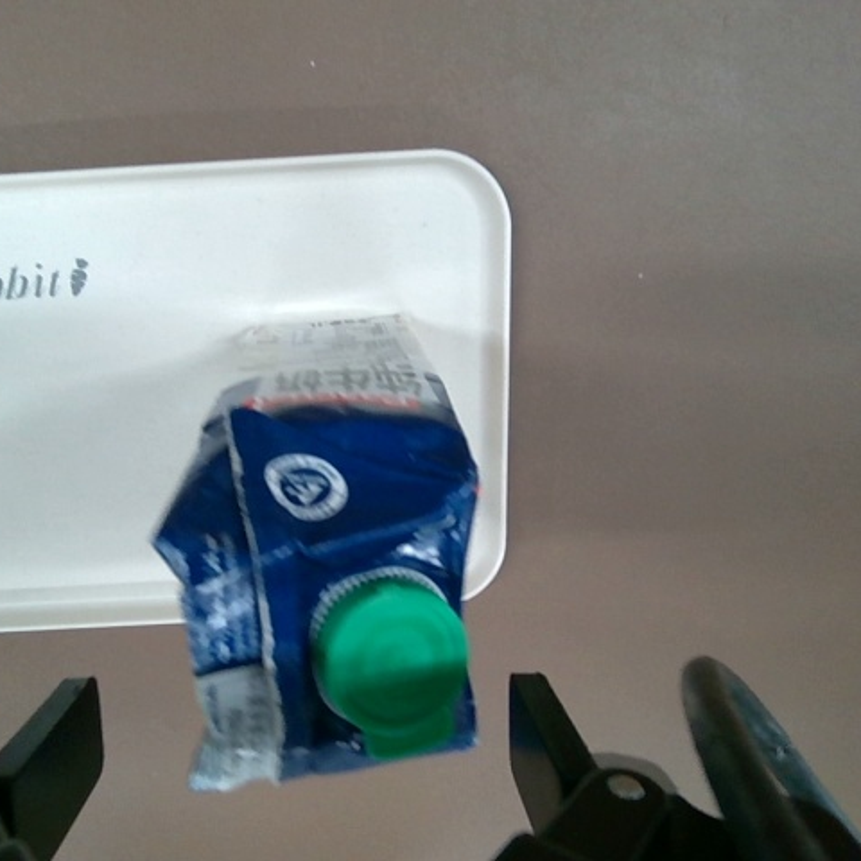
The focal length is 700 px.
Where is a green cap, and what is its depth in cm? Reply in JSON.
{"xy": [391, 653], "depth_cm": 13.6}
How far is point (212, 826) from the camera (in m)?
0.413
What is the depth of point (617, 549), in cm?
36.4
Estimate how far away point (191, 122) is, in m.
0.297
